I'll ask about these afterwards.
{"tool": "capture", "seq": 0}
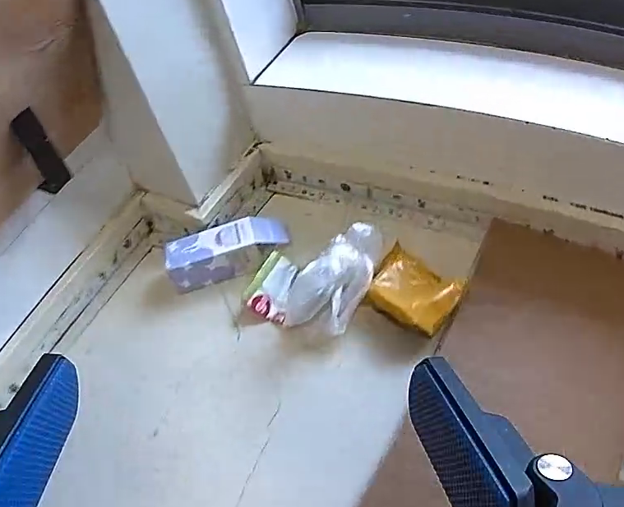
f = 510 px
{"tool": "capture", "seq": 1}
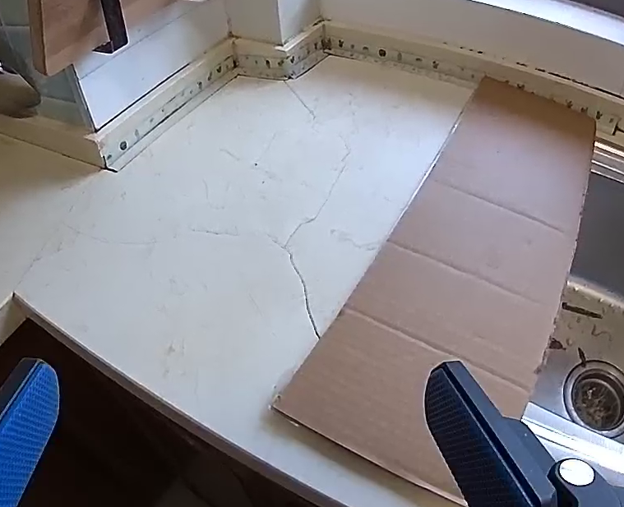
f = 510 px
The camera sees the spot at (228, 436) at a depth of 35.7 cm.
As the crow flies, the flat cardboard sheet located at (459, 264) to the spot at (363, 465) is 20.5 cm.
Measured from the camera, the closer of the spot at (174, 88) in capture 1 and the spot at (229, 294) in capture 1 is the spot at (229, 294) in capture 1.
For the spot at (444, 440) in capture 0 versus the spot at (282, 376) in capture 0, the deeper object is the spot at (282, 376) in capture 0.
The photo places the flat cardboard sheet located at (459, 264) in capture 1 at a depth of 45.6 cm.
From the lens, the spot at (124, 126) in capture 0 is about 44.7 cm away.
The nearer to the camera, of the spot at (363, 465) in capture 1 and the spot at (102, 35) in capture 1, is the spot at (363, 465) in capture 1.
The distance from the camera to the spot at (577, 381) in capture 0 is 35.4 cm.
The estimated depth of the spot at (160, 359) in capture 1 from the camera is 40.0 cm.
